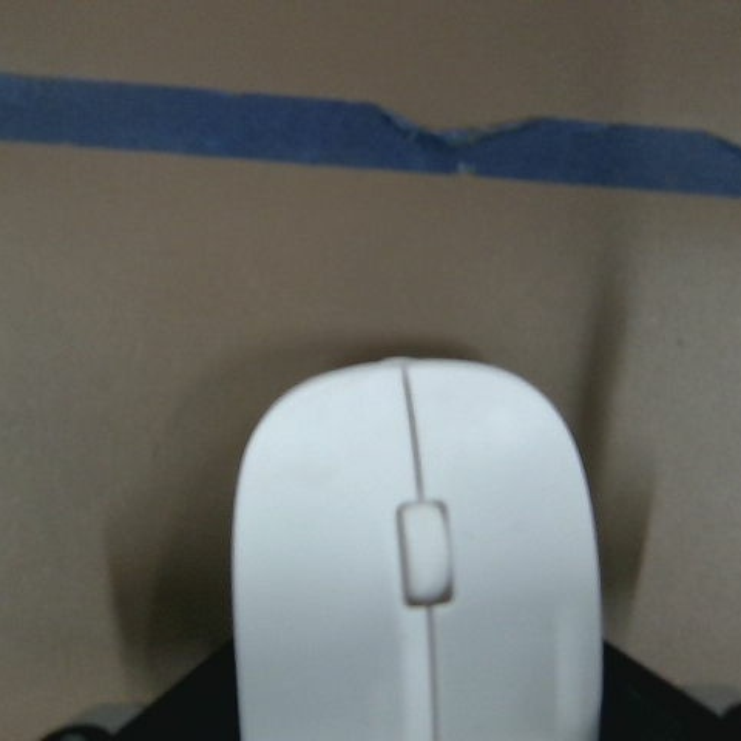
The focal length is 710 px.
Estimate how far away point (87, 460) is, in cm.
12.3
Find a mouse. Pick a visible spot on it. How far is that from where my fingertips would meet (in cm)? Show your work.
Where the fingertips would meet: pixel (401, 634), depth ≈ 16.0 cm
Mouse: pixel (417, 593), depth ≈ 9.9 cm
Forward = object depth - fingertip depth = 9.9 - 16.0 = -6.1 cm
Right of the fingertips ≈ -0.2 cm
Down from the fingertips ≈ -2.8 cm
Straight-line distance = sqrt(forward^2 + right^2 + down^2) = sqrt((-6.1)^2 + (-0.2)^2 + (-2.8)^2) = 6.7 cm
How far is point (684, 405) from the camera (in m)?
0.125
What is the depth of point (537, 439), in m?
0.104
